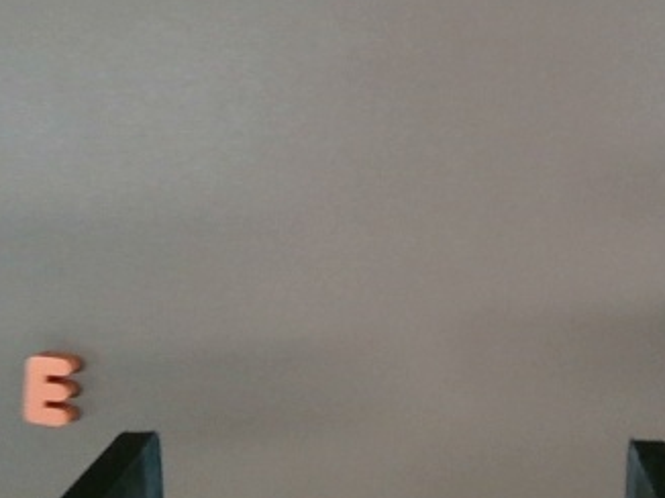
Q1. What's the depth to the orange letter seen at (45,388)?
A1. 0.357 m.

Q2. Tell me how wide the orange letter seen at (45,388) is.
A2. 0.024 m.

